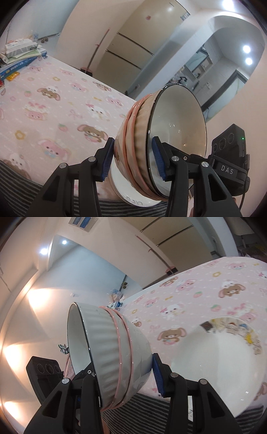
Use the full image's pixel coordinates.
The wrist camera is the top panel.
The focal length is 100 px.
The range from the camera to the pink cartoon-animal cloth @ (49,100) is 10 inches.
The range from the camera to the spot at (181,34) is 45 inches.
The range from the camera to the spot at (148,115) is 3 inches.
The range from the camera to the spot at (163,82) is 58 inches.
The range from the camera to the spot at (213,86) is 64 inches.
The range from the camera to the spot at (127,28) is 33 inches.
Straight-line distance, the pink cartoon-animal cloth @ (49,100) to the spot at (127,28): 42 inches.
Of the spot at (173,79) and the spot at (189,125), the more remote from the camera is the spot at (173,79).
